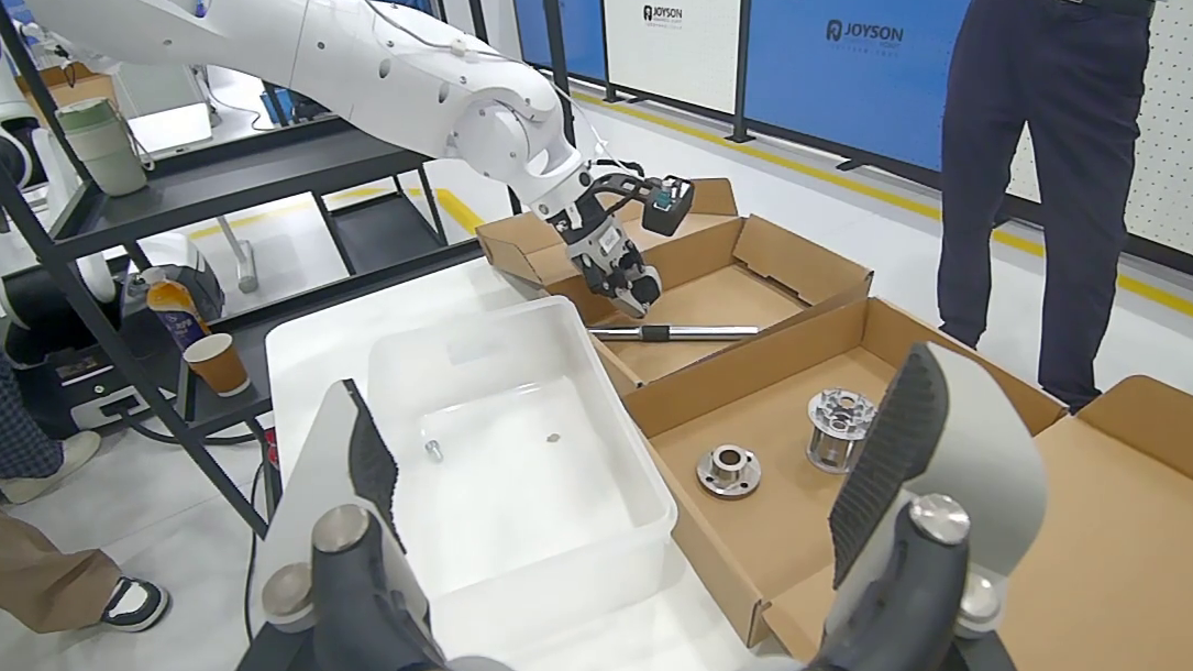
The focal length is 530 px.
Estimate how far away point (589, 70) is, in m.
3.781
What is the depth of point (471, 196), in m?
2.468
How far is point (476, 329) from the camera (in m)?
0.512
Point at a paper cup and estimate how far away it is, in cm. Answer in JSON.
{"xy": [211, 356], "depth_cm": 87.2}
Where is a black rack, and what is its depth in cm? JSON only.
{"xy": [383, 248], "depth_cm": 172.9}
